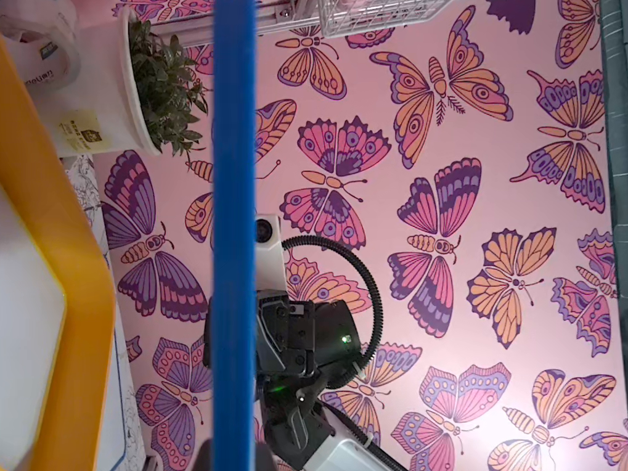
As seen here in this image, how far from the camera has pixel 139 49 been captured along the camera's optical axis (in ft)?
1.452

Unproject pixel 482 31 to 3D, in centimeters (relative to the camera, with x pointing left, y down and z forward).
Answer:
(-29.2, -34.8, 81.6)

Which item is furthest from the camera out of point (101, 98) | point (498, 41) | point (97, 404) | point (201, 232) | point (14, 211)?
point (498, 41)

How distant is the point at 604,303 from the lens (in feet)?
3.066

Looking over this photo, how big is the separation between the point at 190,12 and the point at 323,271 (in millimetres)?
487

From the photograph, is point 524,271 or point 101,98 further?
point 524,271

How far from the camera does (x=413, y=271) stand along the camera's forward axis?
0.840 m

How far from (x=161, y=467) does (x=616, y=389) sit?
3.028 feet

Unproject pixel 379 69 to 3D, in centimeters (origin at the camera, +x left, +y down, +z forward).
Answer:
(-10.9, -28.3, 78.3)

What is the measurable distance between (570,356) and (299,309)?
0.756 meters

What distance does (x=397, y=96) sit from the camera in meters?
0.796

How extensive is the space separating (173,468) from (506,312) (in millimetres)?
714

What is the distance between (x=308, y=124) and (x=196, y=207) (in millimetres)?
250

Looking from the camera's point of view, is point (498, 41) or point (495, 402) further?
point (495, 402)

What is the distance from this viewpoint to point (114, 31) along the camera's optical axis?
1.342 feet

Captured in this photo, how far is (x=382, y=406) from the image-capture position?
859 millimetres

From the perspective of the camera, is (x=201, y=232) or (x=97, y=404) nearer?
(x=97, y=404)

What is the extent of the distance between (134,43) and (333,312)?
14.21 inches

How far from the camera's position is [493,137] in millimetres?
846

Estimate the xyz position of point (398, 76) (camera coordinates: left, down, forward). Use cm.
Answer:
(-14.3, -27.2, 79.2)

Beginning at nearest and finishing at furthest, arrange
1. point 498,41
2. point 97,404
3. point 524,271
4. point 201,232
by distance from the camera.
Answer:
point 97,404, point 201,232, point 498,41, point 524,271

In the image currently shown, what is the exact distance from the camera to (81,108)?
423 millimetres

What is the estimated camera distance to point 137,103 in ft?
1.392
